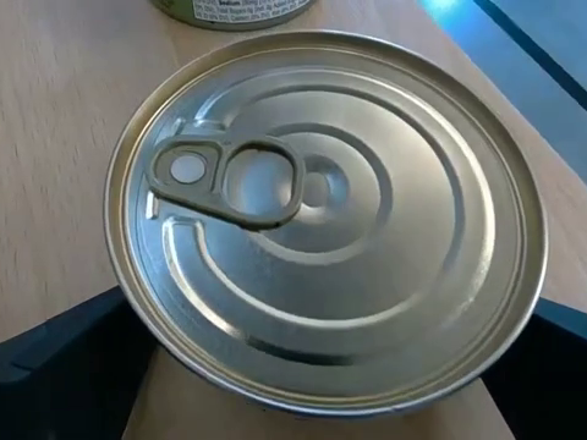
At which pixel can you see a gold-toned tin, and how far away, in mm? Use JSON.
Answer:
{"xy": [325, 219], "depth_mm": 80}

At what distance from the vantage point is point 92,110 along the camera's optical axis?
4.69 inches

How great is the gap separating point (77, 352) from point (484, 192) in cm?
8.3

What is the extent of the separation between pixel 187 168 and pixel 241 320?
33mm

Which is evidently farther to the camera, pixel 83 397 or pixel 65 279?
pixel 65 279

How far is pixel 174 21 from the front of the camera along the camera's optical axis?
139mm

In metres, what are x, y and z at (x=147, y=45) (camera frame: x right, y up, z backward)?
(-0.050, 0.059, -0.132)

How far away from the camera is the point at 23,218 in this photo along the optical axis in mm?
103

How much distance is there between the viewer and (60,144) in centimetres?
11.3

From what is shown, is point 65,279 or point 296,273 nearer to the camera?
point 296,273

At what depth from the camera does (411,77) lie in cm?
9.2

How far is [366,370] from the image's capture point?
0.070 m

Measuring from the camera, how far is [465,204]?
81 mm

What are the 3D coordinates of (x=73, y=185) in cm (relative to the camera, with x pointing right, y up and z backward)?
(-6.2, 1.0, -10.8)

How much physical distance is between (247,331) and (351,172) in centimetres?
3.8

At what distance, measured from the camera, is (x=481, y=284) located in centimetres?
7.6

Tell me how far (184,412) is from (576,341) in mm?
80
